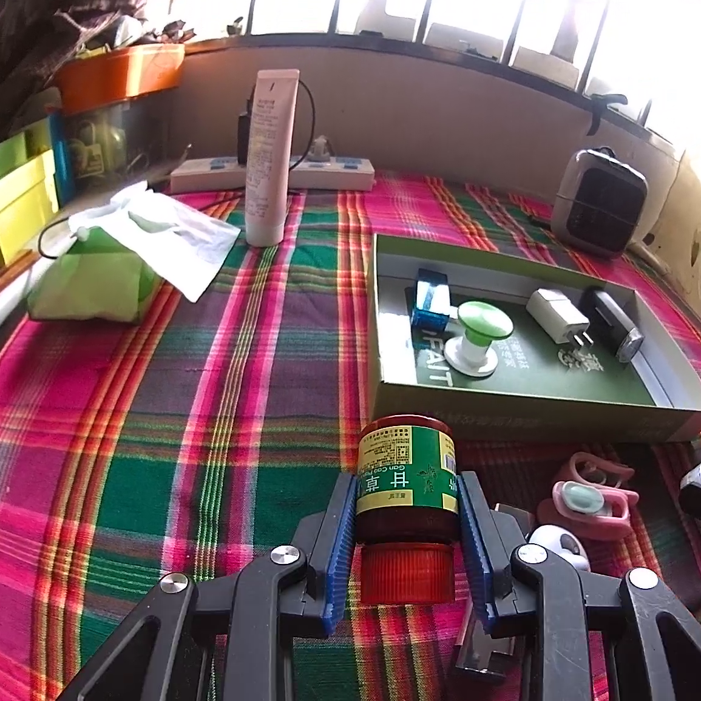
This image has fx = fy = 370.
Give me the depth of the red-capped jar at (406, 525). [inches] Approx. 3.8 inches
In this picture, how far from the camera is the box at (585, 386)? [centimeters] Approx. 23.4 centimeters
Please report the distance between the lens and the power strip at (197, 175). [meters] Approx. 0.343 meters
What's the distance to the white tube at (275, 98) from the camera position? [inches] Approx. 7.7 inches
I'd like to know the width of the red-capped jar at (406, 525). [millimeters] Approx. 29 millimeters
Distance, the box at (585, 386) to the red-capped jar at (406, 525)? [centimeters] Approx. 18.8 centimeters
